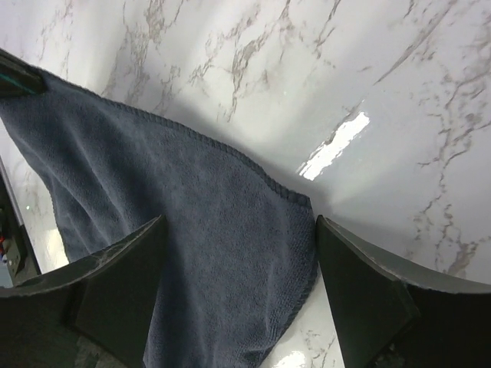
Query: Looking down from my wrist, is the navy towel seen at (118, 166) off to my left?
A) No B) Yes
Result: B)
